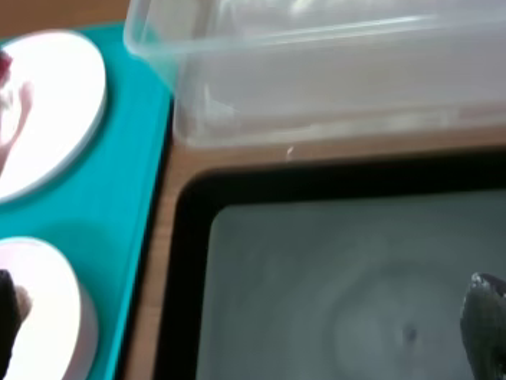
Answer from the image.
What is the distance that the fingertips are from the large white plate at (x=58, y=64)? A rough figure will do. 17 inches
